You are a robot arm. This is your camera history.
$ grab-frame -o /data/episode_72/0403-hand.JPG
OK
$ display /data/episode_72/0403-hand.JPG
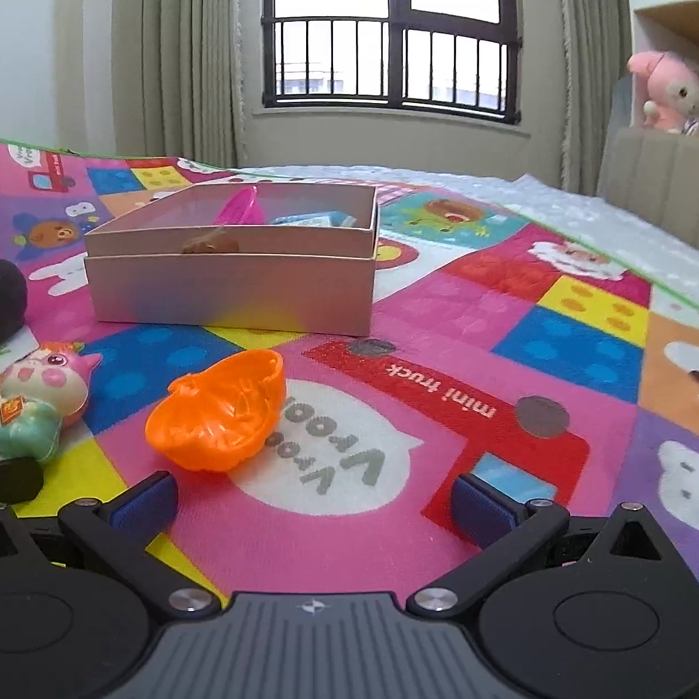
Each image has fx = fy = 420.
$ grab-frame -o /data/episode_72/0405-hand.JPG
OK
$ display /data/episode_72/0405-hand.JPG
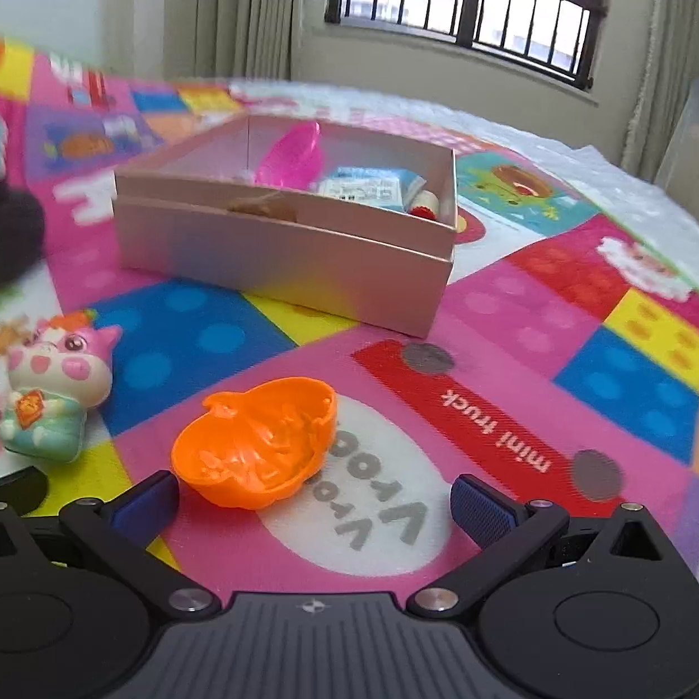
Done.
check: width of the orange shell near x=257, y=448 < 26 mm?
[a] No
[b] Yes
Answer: [a]
